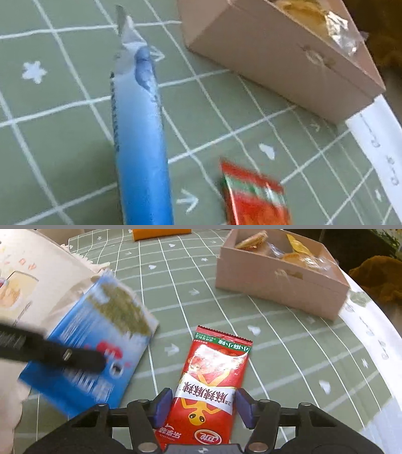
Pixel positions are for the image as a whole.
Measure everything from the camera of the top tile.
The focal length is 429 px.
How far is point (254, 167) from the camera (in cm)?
29.3
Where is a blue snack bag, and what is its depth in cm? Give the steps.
Position in the image: (144, 209)
Edge pixels: (119, 192), (170, 185)
Apparent size = √((170 - 119)² + (192 - 185)²) = 51 px
Physical size ≈ 1.5 cm
Distance = focal length · physical size / apparent size = 429 · 1.5 / 51 = 12.6 cm
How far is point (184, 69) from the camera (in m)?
0.30
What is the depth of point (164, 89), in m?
0.28
